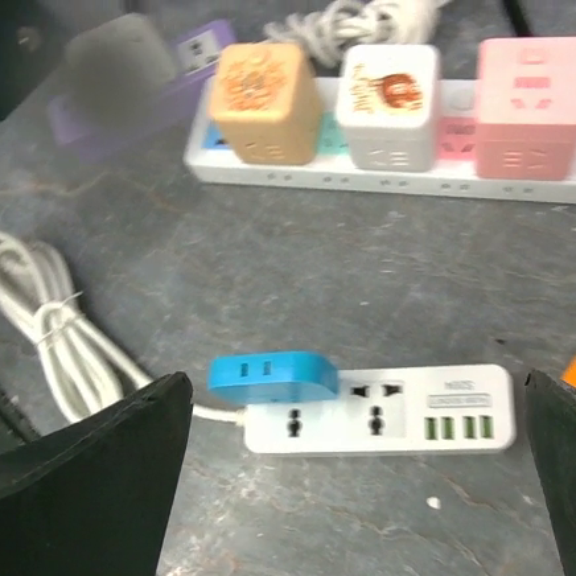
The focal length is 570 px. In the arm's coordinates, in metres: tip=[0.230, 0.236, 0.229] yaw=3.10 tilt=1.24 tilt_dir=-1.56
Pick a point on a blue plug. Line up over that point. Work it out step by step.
Blue plug: at (264, 377)
Spot straight below the gripper: (417, 465)
Error right in the picture: about -0.070 m
Error up in the picture: about 0.036 m
Picture right, in the arm's axes = (cos(yaw), sin(yaw)) = (cos(3.10), sin(3.10)) = (-0.999, 0.042)
Picture up, in the arm's axes = (-sin(yaw), cos(yaw)) = (-0.042, -0.999)
Move = error right * picture right + error up * picture up = -0.070 * (-0.999, 0.042) + 0.036 * (-0.042, -0.999) = (0.068, -0.039) m
Target = tip + move = (0.230, 0.236) + (0.068, -0.039) = (0.298, 0.197) m
Length of the move = sqrt(0.068^2 + (-0.039)^2) = 0.078 m
Lined up before the move (within 0.02 m)? 0.078 >= 0.02, so no
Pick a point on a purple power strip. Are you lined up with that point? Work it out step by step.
Purple power strip: at (94, 142)
Spot straight below the gripper: (417, 465)
Error right in the picture: about -0.248 m
Error up in the picture: about 0.255 m
Picture right, in the arm's axes = (cos(yaw), sin(yaw)) = (cos(3.10), sin(3.10)) = (-0.999, 0.042)
Picture up, in the arm's axes = (-sin(yaw), cos(yaw)) = (-0.042, -0.999)
Move = error right * picture right + error up * picture up = -0.248 * (-0.999, 0.042) + 0.255 * (-0.042, -0.999) = (0.237, -0.265) m
Target = tip + move = (0.230, 0.236) + (0.237, -0.265) = (0.467, -0.029) m
Length of the move = sqrt(0.237^2 + (-0.265)^2) = 0.356 m
Lined up (within 0.02 m)? 0.356 >= 0.02, so no
